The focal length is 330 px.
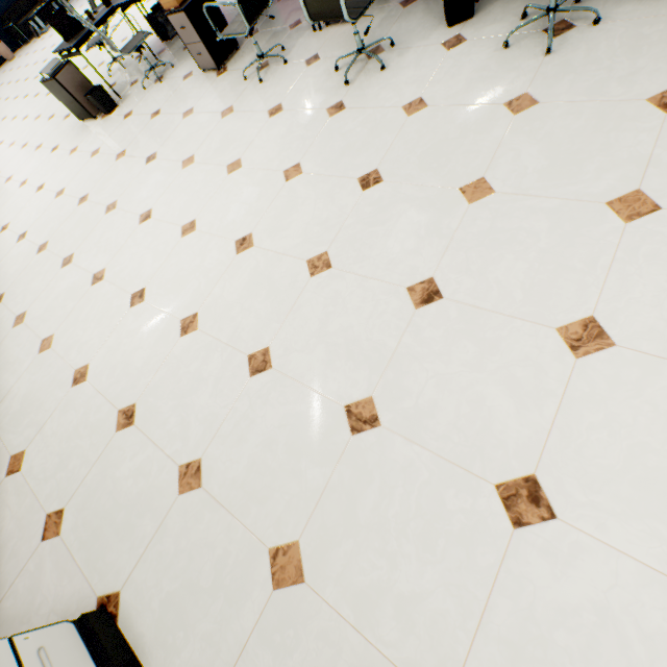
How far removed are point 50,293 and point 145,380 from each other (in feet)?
6.68

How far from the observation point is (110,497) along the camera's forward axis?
2.04m

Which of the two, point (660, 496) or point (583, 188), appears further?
point (583, 188)

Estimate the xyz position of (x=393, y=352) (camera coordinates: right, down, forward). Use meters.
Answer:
(0.32, 0.10, 1.76)

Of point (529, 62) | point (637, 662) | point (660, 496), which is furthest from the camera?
point (529, 62)

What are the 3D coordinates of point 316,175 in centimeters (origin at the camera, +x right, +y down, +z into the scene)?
(-14, -125, 264)

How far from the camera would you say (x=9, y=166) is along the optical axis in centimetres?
599

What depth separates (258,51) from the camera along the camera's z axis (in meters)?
3.65

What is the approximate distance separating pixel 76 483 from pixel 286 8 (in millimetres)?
5758

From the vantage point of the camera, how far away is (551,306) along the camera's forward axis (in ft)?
5.15

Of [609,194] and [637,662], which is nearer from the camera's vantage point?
[637,662]

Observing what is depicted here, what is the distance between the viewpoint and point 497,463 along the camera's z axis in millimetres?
1385

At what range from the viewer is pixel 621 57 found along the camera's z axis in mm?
2035

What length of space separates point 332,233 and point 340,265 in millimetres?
288

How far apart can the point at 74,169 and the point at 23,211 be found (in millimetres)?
951

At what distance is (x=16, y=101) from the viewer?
826 centimetres

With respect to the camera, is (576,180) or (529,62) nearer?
(576,180)

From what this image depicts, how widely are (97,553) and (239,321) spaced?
1.56m

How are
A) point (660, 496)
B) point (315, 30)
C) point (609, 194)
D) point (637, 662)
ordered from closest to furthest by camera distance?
point (637, 662)
point (660, 496)
point (609, 194)
point (315, 30)

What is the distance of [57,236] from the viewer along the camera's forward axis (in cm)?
395

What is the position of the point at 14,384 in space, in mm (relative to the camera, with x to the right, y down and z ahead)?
(-2830, 448, 2955)

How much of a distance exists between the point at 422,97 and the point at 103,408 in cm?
333

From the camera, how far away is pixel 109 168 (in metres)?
4.25
